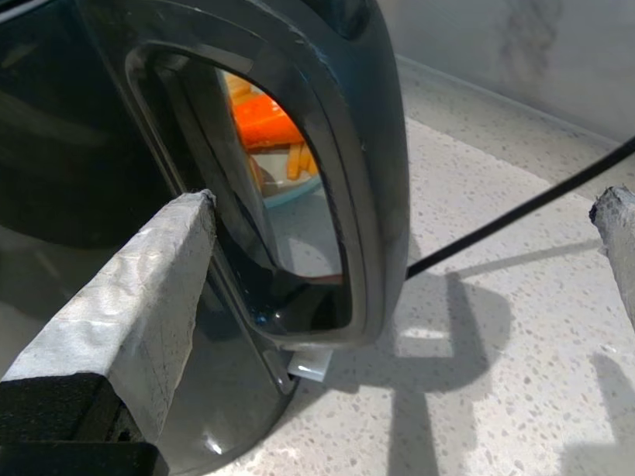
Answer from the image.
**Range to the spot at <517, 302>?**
33.3cm

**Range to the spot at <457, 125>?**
39.6cm

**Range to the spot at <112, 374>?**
7.9cm

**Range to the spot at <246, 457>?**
29.9cm

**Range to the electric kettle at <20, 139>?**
11.8cm

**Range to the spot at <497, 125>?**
37.2cm

